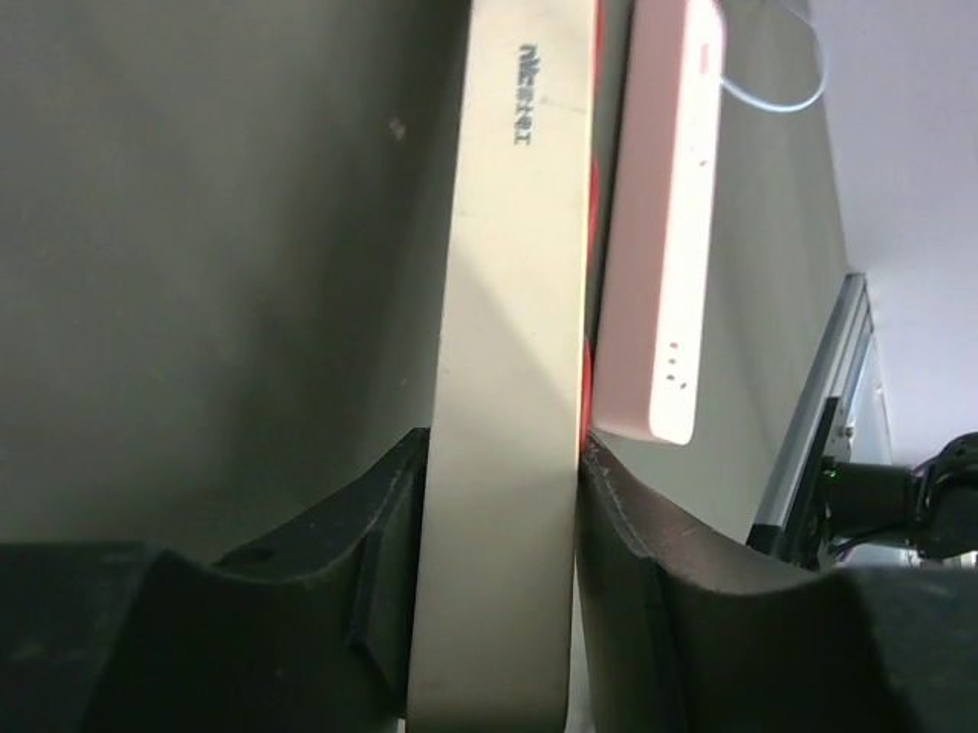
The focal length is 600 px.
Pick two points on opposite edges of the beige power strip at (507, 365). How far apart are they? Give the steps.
Actual span ~ 2.9 cm
Edge pixels: (439, 362), (579, 369)
Apparent span = sqrt((579 - 439)**2 + (369 - 362)**2) = 140 px
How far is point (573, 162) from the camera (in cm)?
14.0
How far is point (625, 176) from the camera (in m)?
0.243
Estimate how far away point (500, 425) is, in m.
0.120
